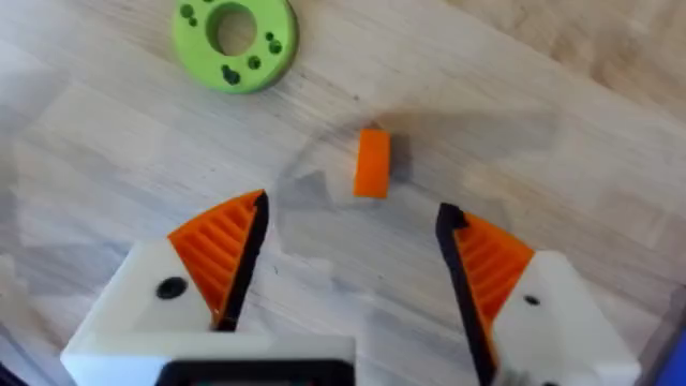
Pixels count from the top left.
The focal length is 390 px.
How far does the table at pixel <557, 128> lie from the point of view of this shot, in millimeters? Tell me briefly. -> The z-distance from the camera to the table at pixel <557, 128> is 304 mm.
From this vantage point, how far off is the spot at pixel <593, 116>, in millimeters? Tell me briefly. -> The spot at pixel <593, 116> appears at a camera distance of 302 mm.
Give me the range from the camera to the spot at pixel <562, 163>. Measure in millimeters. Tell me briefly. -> Relative to the camera, the spot at pixel <562, 163> sits at a depth of 307 mm.
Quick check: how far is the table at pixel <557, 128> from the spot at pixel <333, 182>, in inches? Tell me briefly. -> distance from the table at pixel <557, 128> to the spot at pixel <333, 182> is roughly 7.0 in
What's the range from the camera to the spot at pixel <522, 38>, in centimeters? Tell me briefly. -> The camera is separated from the spot at pixel <522, 38> by 29.7 cm.
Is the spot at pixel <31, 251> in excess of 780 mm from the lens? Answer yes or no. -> No.
